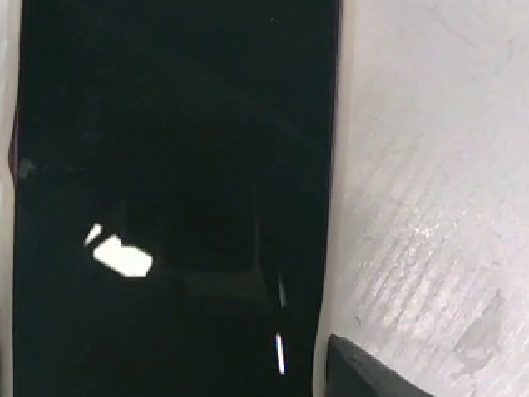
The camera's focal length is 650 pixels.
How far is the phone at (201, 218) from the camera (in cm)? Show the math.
Physical size ≈ 7.2 cm
Edges: (8, 209), (327, 225)
Size in the image = √((327 - 8)² + (225 - 209)²) = 319 px
Distance from the camera = focal length × physical size / size in the image = 650 × 7.2 / 319 = 14.7 cm
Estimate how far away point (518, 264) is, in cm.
15.6
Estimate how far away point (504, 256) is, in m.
0.156
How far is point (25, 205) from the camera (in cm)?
14.7
